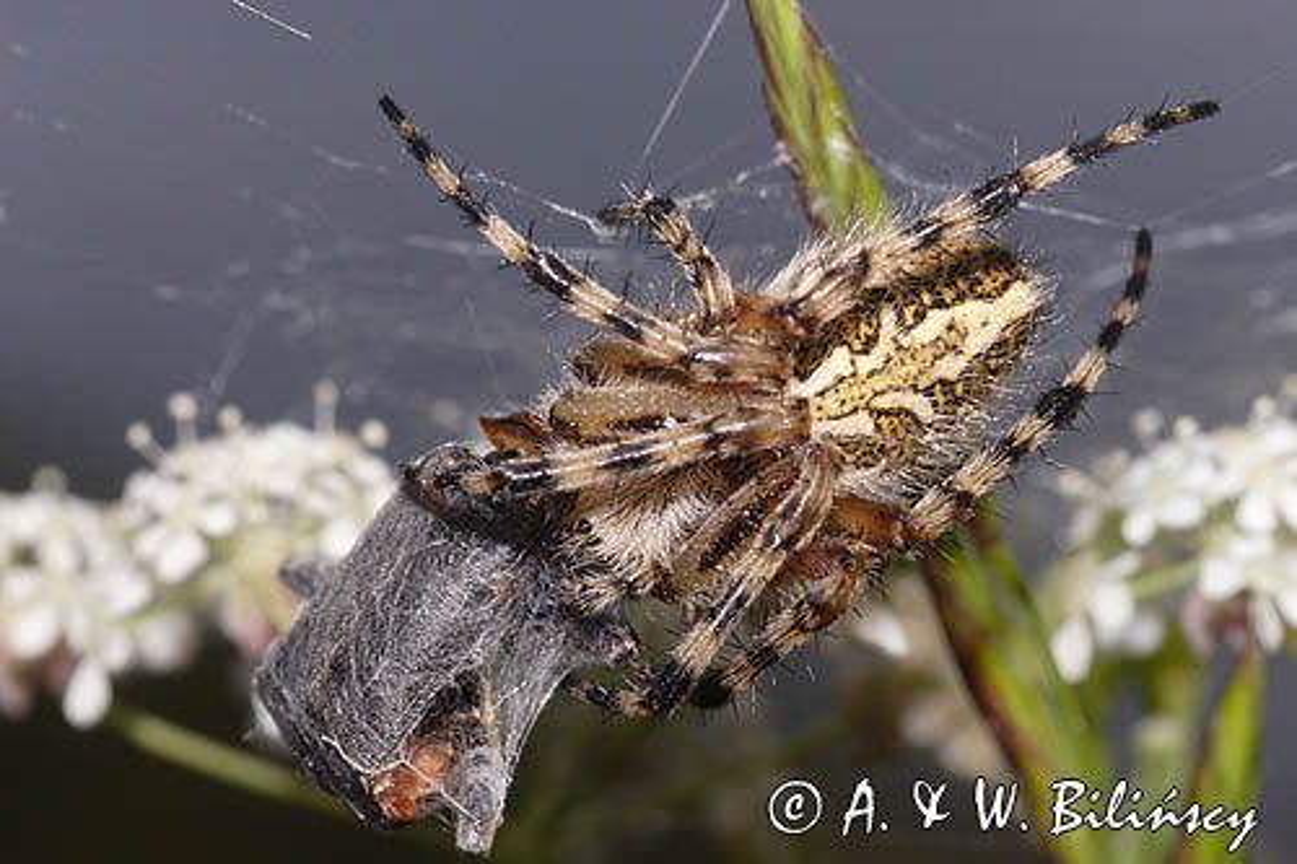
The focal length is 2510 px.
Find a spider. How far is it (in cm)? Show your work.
Pixel: (784, 416)
Edge pixels: (434, 502), (1212, 112)
Size in pixels = √((1212 − 434)² + (502 − 112)²) = 870 px
Physical size ≈ 2.6 cm
Distance from the camera = focal length × physical size / size in pixels = 2510 × 2.6 / 870 = 7.5 cm
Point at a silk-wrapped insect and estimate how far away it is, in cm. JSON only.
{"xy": [431, 655], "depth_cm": 7.3}
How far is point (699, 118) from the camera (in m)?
0.10
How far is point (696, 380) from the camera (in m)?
0.08
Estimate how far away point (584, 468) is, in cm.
7.5
